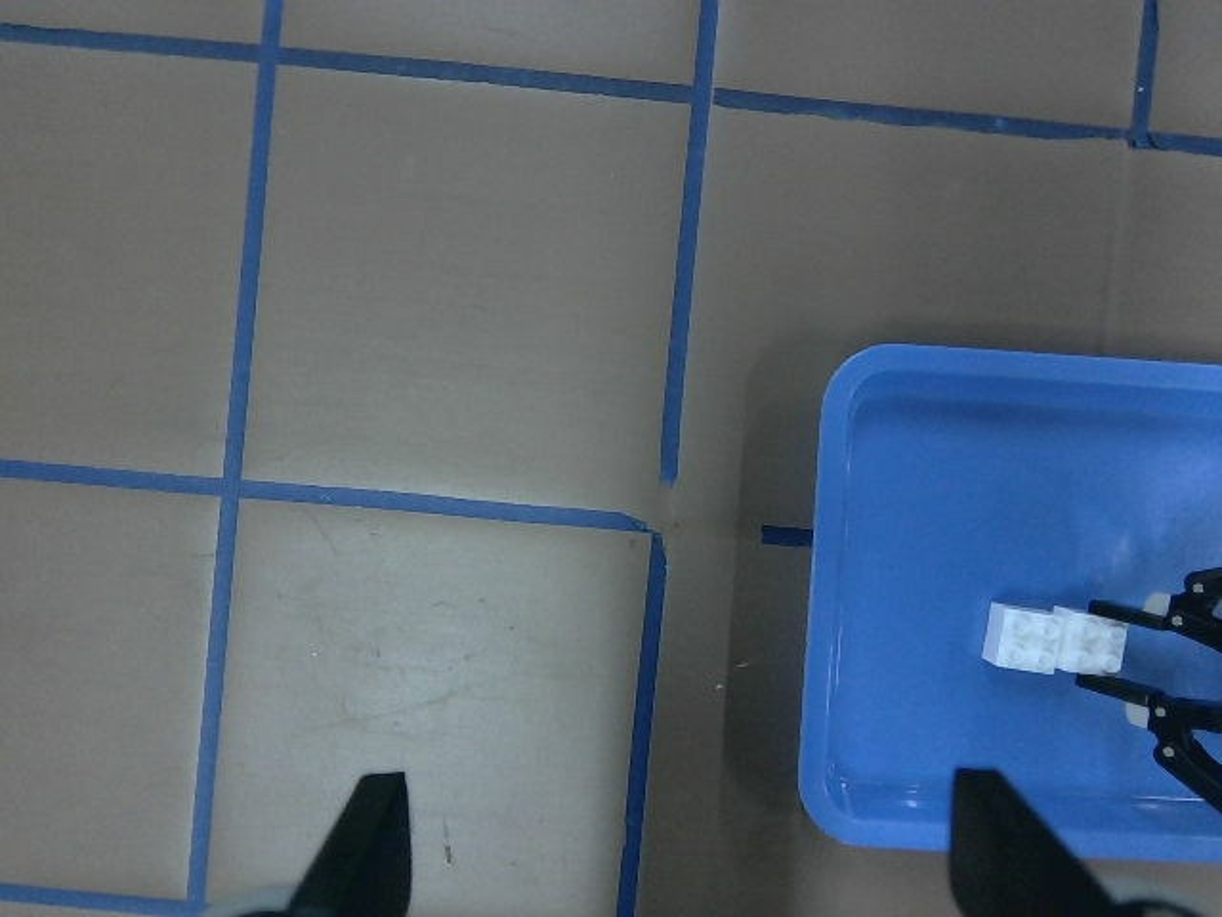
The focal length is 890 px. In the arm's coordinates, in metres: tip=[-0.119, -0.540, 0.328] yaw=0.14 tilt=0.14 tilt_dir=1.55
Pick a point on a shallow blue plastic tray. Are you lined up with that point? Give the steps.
Shallow blue plastic tray: at (1028, 478)
Spot straight below the gripper: (630, 580)
Error right in the image ≈ 0.224 m
Error up in the image ≈ 0.053 m
Image right, in the arm's axes = (cos(yaw), sin(yaw)) = (cos(0.14), sin(0.14)) = (0.990, 0.140)
Image up, in the arm's axes = (-sin(yaw), cos(yaw)) = (-0.140, 0.990)
Move = error right × image right + error up × image up = 0.224 × (0.990, 0.140) + 0.053 × (-0.140, 0.990) = (0.214, 0.084) m
Goal = tip + move = (-0.119, -0.540) + (0.214, 0.084) = (0.095, -0.456) m
Length of the move = √(0.214² + 0.084²) = 0.230 m
Lined up (within 0.02 m)? 0.230 ≥ 0.02, so no
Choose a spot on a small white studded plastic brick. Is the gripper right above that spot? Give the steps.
Small white studded plastic brick: at (1024, 635)
Spot straight below the gripper: (630, 580)
Error right in the image ≈ 0.212 m
Error up in the image ≈ -0.031 m
Image right, in the arm's axes = (cos(yaw), sin(yaw)) = (cos(0.14), sin(0.14)) = (0.990, 0.140)
Image up, in the arm's axes = (-sin(yaw), cos(yaw)) = (-0.140, 0.990)
Move = error right × image right + error up × image up = 0.212 × (0.990, 0.140) + (-0.031) × (-0.140, 0.990) = (0.214, -0.001) m
Goal = tip + move = (-0.119, -0.540) + (0.214, -0.001) = (0.095, -0.541) m
Length of the move = √(0.214² + (-0.001)²) = 0.214 m
Lined up (within 0.02 m)? 0.214 ≥ 0.02, so no
